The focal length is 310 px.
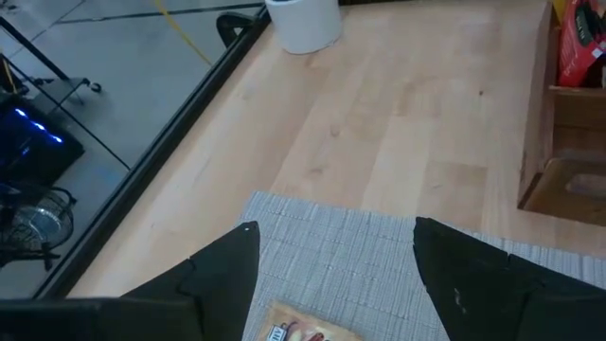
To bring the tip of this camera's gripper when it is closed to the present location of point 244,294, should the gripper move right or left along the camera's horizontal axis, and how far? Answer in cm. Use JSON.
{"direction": "left", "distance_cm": 2.8}

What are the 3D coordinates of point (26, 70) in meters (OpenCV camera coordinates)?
(-2.459, -0.907, 2.670)

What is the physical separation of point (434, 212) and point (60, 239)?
175.6 centimetres

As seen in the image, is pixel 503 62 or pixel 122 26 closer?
pixel 503 62

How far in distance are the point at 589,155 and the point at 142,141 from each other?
2.093 metres

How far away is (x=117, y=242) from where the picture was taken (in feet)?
1.057

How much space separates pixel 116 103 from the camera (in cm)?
226.2

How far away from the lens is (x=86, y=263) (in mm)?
312

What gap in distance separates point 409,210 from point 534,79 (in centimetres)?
17.1

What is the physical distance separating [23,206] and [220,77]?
1.534 meters

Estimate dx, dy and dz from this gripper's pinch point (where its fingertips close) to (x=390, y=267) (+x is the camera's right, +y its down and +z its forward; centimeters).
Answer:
(5.4, 5.1, 12.0)

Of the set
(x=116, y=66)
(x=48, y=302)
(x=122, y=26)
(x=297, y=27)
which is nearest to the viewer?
(x=48, y=302)

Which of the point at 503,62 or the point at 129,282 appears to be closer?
the point at 129,282

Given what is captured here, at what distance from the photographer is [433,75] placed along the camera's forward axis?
1.100ft

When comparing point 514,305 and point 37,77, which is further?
point 37,77

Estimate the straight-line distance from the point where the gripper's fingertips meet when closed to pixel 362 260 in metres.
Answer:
0.142

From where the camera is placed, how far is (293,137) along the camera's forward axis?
0.341m

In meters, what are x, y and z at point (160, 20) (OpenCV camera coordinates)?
(-1.434, -1.515, 3.002)

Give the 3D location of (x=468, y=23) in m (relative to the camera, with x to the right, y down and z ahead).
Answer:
(0.198, -0.184, 0.370)

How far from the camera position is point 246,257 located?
0.089 m

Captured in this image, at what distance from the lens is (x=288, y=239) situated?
268 millimetres

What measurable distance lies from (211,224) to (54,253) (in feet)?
5.290

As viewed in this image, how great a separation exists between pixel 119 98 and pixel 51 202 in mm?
1028

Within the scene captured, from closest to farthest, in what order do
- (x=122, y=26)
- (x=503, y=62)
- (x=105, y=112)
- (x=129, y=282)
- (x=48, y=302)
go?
1. (x=48, y=302)
2. (x=129, y=282)
3. (x=503, y=62)
4. (x=105, y=112)
5. (x=122, y=26)

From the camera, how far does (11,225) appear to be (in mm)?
1311

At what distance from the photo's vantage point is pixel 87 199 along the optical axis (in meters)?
1.713

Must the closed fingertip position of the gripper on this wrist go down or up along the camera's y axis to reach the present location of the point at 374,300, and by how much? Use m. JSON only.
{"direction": "down", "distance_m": 0.072}
